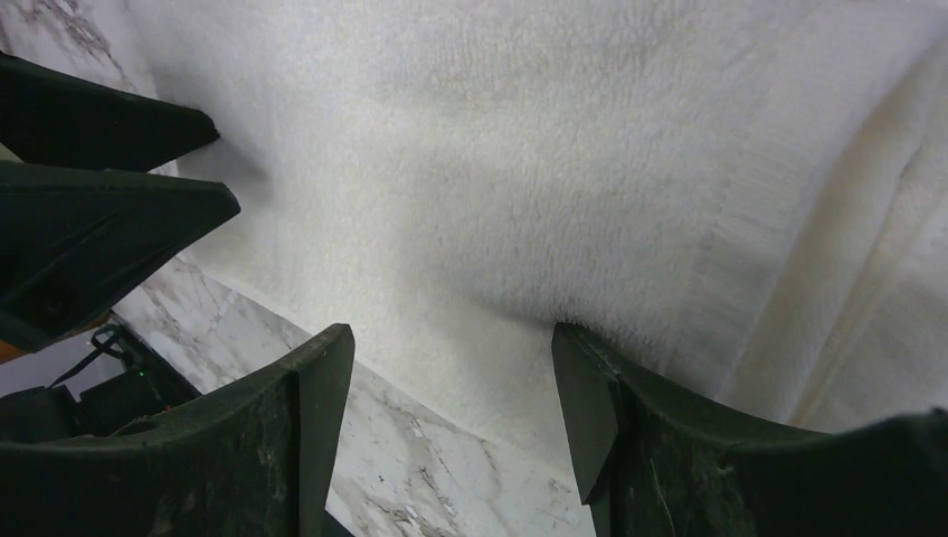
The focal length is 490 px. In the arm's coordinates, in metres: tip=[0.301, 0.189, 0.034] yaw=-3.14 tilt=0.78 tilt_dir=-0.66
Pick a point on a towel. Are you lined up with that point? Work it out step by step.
Towel: pixel (640, 168)
Going straight down, the gripper lands at: (490, 308)
Offset right in the image ≈ 0.044 m
Offset up in the image ≈ 0.053 m
Image right, in the arm's axes = (cos(yaw), sin(yaw)) = (cos(-3.14), sin(-3.14)) = (-1.000, -0.002)
Image up, in the arm's axes = (-sin(yaw), cos(yaw)) = (0.002, -1.000)
Move = offset right · image right + offset up · image up = 0.044 · (-1.000, -0.002) + 0.053 · (0.002, -1.000) = (-0.044, -0.053) m
New position = tip + move = (0.301, 0.189) + (-0.044, -0.053) = (0.257, 0.136) m
Distance to move = √((-0.044)² + (-0.053)²) = 0.069 m
Lined up (within 0.02 m)? 0.069 ≥ 0.02, so no
